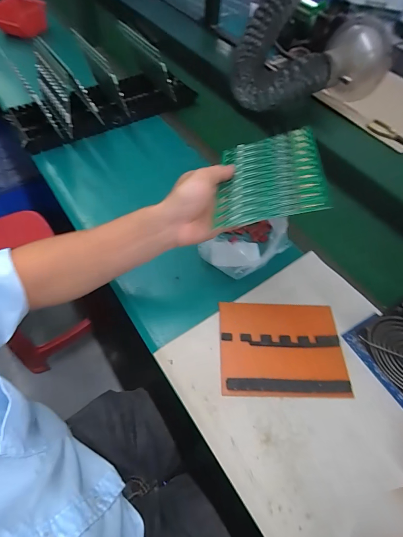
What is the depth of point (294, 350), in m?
0.412
